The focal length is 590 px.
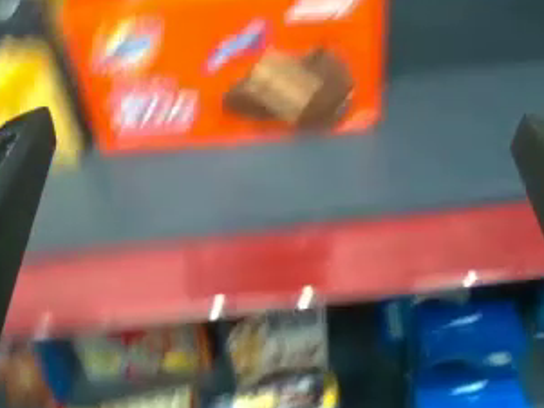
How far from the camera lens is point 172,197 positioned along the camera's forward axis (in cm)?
32.8

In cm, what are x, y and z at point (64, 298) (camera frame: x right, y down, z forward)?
(-10.9, 4.9, 30.6)

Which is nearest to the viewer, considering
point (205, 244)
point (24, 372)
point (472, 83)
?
point (205, 244)

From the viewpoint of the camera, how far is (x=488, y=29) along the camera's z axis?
458 mm

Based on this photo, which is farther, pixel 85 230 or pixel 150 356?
pixel 150 356

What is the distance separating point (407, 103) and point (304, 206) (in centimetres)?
11.9

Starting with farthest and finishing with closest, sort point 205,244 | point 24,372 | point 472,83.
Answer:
point 24,372 → point 472,83 → point 205,244

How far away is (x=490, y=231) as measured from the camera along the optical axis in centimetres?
30.3

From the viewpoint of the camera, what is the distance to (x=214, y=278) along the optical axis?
0.304 metres

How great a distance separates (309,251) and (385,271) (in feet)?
0.134

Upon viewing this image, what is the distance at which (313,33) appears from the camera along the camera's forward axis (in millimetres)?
317

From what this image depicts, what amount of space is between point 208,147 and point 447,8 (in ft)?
0.851

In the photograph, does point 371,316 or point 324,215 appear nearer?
point 324,215

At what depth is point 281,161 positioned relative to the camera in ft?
1.132

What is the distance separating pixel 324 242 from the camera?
29.9cm

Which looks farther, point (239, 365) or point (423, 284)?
point (239, 365)

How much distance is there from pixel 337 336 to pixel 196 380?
0.566ft

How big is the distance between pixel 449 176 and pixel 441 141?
0.108ft

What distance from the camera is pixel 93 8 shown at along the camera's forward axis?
298 millimetres

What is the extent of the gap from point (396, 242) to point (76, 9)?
0.204 meters

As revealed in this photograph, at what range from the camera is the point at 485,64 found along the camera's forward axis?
1.379 feet

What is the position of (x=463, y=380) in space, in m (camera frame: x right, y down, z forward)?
(0.171, 0.157, 0.552)

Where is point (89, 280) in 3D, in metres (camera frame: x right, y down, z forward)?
(-0.094, 0.039, 0.301)
